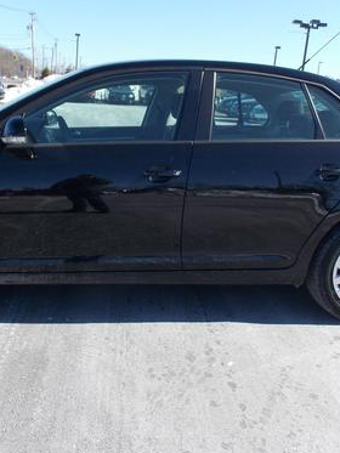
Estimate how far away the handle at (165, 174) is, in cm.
260.2
